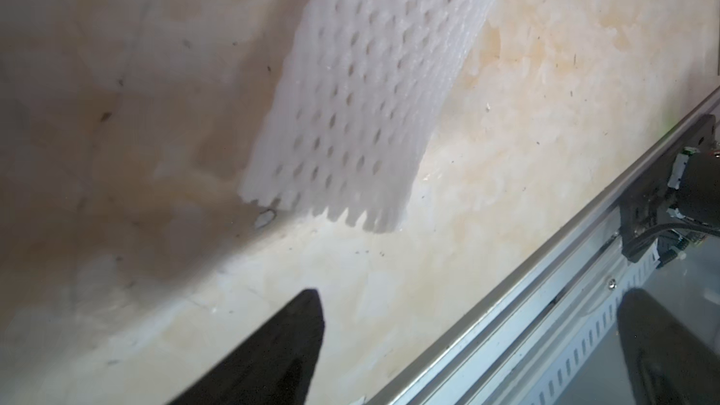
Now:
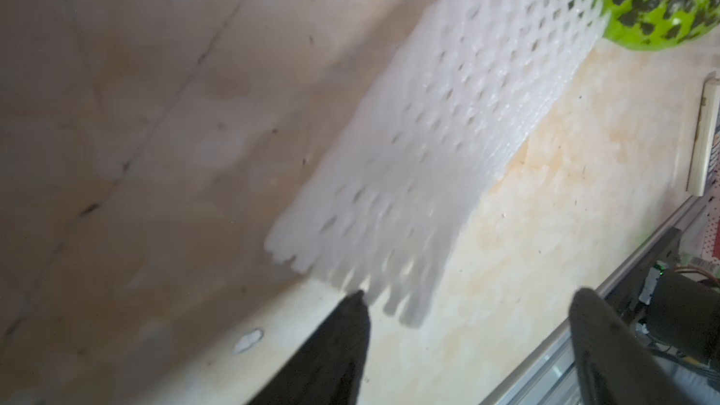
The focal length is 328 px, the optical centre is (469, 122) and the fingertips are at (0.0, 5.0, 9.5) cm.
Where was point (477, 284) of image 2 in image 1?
[474, 173]
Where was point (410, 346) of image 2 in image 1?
[416, 226]
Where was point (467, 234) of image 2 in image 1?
[449, 129]
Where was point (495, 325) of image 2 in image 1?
[503, 211]
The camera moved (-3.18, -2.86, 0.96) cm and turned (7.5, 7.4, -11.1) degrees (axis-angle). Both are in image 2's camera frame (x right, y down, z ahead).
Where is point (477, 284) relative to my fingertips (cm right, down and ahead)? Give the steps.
In image 1: (474, 173)
Lens distortion: small, but non-square pixels can throw off triangulation
Depth by eye ≈ 16.5 cm
Right of the camera ≈ 0.4 cm
Down from the camera ≈ 7.7 cm
Offset = (right, down, depth) − fingertips = (0.4, 7.7, 16.5) − (0.0, 5.0, 9.5) = (0.4, 2.7, 7.0) cm
Would closing now pinch that exact spot? no
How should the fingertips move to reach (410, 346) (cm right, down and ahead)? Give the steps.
In image 1: (416, 226)
Lens distortion: small, but non-square pixels can throw off triangulation
Depth by eye ≈ 14.1 cm
Right of the camera ≈ -2.6 cm
Down from the camera ≈ 9.0 cm
Offset = (right, down, depth) − fingertips = (-2.6, 9.0, 14.1) − (0.0, 5.0, 9.5) = (-2.6, 4.0, 4.6) cm
Would closing now pinch that exact spot? no
